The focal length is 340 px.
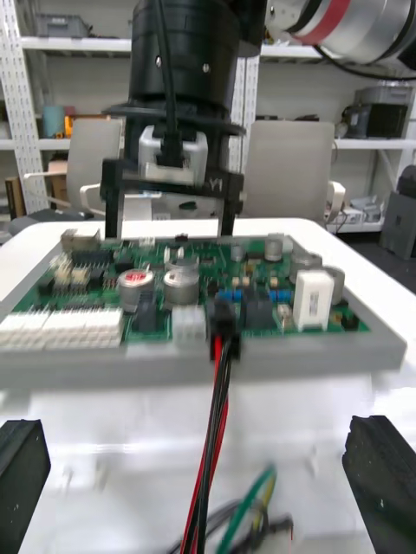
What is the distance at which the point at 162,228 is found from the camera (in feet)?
2.666

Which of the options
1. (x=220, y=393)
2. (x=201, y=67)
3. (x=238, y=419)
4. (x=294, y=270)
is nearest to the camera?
(x=220, y=393)

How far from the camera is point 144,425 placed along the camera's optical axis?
0.158 meters

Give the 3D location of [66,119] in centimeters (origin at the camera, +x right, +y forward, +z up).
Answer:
(-95.3, 231.7, 107.4)

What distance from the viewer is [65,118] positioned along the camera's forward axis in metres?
2.329

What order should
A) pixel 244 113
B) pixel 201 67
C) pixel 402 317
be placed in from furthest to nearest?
pixel 244 113
pixel 402 317
pixel 201 67

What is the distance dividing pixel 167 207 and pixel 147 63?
248.0 cm

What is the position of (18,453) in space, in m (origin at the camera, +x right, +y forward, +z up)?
(-0.046, 0.084, -0.044)

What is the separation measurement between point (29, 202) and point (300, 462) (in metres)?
2.539

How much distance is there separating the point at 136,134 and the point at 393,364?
236 millimetres

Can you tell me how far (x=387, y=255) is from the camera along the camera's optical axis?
8.468 ft

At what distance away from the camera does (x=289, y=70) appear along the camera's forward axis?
264.4 cm

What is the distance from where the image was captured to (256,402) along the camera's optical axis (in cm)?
15.9

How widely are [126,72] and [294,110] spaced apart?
4.434 feet

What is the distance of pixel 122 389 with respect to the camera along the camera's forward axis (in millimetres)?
151

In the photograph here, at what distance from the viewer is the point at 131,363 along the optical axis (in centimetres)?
14.5

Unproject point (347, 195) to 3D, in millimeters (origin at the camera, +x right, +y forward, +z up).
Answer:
(1259, 3004, 717)

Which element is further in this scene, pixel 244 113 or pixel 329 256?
pixel 244 113

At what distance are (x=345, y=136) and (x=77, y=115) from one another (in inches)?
82.71

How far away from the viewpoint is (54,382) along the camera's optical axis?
5.84 inches

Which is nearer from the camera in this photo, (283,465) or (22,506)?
(22,506)

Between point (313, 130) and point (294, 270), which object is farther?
point (313, 130)

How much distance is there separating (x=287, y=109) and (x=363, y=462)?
3.081 meters
